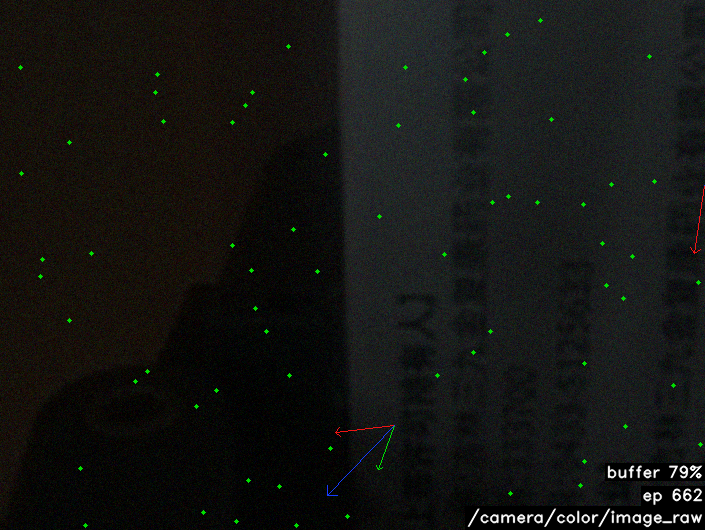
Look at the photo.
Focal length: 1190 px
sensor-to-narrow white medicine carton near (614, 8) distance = 0.064 m
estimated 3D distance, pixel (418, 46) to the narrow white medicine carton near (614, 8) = 0.011 m
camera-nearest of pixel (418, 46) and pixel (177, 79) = pixel (418, 46)
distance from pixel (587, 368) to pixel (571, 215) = 0.010 m
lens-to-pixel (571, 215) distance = 0.069 m
